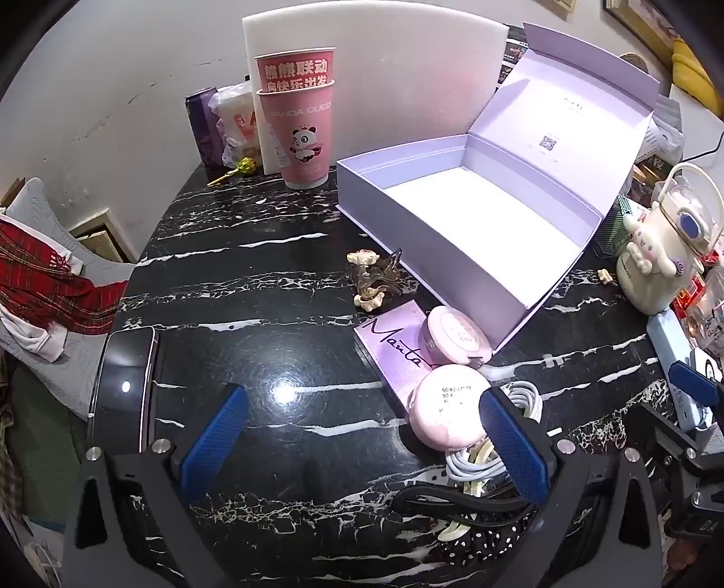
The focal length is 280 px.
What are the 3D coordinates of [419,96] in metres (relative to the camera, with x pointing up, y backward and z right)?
(0.277, -0.283, 0.078)

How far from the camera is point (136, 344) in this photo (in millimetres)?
188

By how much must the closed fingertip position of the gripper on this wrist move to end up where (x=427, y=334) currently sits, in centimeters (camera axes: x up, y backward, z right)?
(1.7, -4.1, 4.3)

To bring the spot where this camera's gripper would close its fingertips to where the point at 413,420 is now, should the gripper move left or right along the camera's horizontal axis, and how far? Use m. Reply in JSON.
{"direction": "right", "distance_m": 0.029}

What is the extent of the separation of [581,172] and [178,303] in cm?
47.1

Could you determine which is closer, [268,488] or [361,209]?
[268,488]

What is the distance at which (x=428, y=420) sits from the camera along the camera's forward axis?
133 mm

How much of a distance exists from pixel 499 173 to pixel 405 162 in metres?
0.140

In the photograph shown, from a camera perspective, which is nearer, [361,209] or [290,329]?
[290,329]

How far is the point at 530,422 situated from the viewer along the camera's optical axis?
7.6 centimetres

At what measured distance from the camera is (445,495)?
4.57 inches

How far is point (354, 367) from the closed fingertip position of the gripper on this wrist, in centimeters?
6.2

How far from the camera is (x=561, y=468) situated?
0.053 metres

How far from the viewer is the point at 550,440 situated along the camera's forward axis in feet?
0.215

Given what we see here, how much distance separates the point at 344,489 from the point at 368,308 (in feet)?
0.421

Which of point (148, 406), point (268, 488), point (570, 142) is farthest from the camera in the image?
point (570, 142)

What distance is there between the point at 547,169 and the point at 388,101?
22.2cm

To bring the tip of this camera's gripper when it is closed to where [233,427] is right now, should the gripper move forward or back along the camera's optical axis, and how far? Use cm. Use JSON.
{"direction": "back", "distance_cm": 3.9}

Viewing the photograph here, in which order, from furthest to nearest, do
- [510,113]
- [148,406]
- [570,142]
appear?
[510,113] → [570,142] → [148,406]

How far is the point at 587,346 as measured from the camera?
194mm

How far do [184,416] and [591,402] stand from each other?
325 millimetres

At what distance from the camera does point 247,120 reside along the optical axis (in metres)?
0.309

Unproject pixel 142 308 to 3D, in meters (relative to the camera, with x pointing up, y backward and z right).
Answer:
(-0.002, -0.221, -0.224)

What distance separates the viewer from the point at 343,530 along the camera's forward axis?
127 millimetres

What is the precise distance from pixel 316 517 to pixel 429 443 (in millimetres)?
84

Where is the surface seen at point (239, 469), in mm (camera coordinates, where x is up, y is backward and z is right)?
(-107, -147, -79)

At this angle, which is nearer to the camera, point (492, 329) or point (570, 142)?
point (492, 329)
